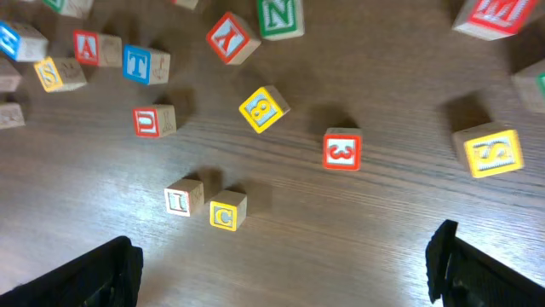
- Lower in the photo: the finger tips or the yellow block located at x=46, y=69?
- the finger tips
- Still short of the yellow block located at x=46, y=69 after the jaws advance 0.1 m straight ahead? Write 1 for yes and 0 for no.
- 1
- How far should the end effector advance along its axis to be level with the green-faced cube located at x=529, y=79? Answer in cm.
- roughly 12.2 cm
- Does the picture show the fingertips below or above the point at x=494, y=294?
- above
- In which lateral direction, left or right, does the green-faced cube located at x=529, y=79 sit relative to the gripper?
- right
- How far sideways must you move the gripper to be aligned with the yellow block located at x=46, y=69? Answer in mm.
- left by 246 mm
